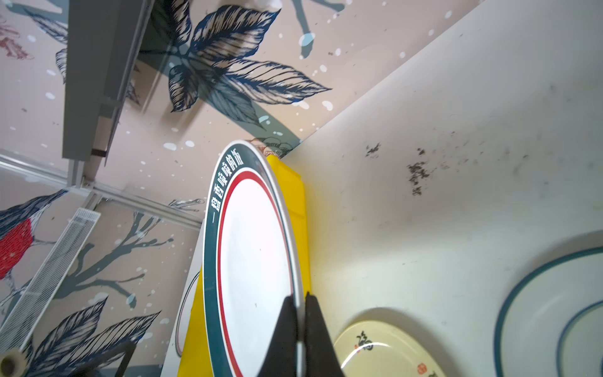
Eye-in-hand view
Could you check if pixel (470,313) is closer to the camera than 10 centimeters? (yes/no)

no

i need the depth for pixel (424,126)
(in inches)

About 12.0 inches from the camera.

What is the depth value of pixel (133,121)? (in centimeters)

Close to 53.5 centimeters.

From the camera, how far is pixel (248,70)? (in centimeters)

The camera is 43.0 centimeters from pixel (248,70).

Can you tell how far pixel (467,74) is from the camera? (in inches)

I'd estimate 11.4 inches.

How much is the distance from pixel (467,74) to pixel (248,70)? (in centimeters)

Straight line: 37.1 centimeters.

